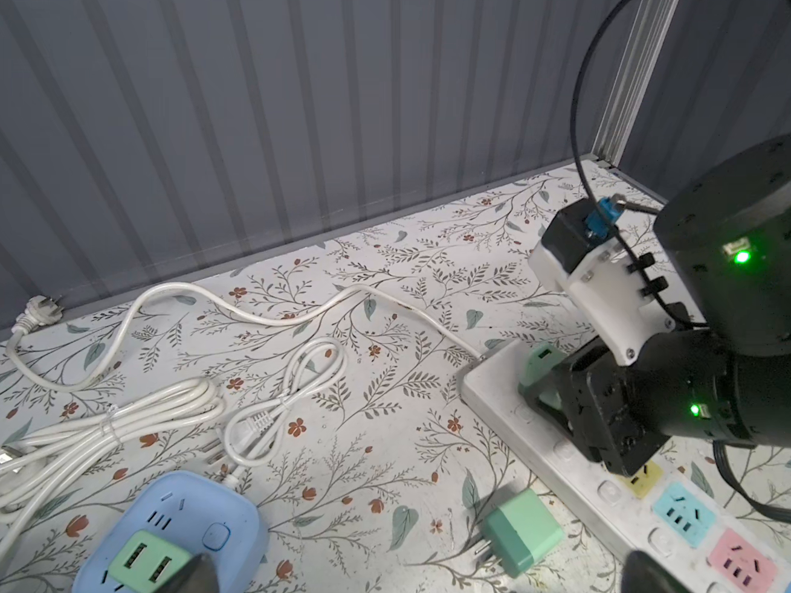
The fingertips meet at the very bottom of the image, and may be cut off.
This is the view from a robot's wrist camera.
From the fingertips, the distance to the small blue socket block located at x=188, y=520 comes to 25.9 cm.
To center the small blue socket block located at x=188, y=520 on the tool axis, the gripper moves 15.9 cm to the left and 14.5 cm down.
